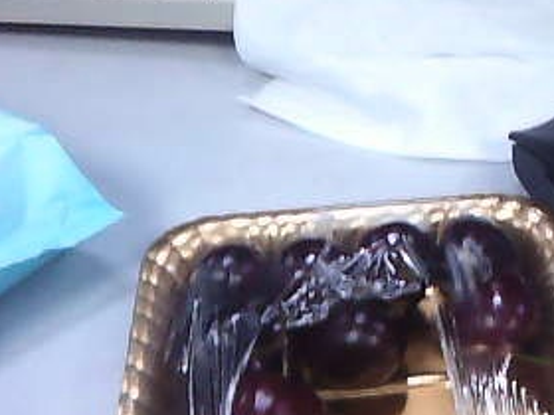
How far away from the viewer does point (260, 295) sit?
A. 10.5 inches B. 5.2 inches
A
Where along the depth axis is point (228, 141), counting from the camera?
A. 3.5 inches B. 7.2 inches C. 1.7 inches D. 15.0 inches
D
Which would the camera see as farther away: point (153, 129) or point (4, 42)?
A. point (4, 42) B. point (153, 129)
A
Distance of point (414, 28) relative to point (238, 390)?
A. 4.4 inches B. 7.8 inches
B
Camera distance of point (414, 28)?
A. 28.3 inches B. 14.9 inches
B
